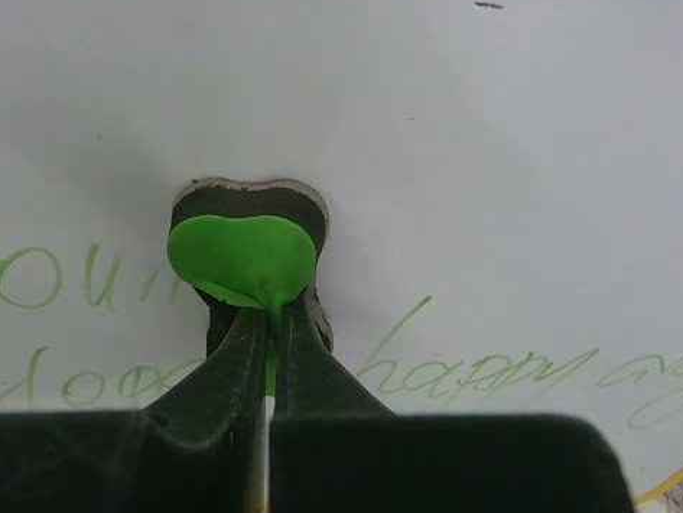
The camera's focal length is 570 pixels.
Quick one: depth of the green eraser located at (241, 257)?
12.7 centimetres
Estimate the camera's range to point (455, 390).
21.4 centimetres
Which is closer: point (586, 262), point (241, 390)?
point (241, 390)
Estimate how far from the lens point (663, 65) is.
12.6 centimetres
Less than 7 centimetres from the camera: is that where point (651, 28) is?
no
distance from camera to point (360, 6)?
11.0 centimetres
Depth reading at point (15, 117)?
11.8 centimetres
